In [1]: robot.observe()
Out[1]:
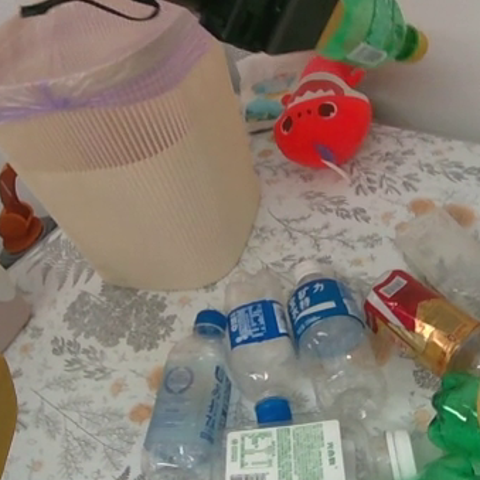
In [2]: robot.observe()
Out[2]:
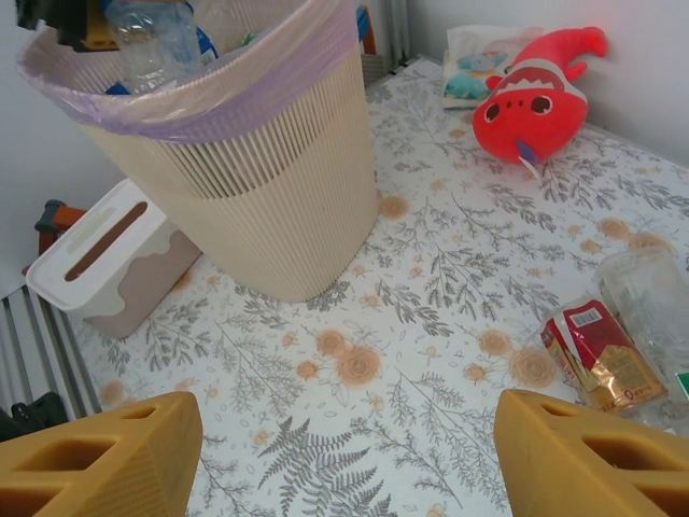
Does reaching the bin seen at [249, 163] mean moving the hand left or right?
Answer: Left
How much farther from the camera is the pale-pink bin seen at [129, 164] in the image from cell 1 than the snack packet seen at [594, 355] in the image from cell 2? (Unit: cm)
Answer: 17.3 centimetres
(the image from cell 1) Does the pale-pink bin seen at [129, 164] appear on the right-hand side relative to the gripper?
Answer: Nope
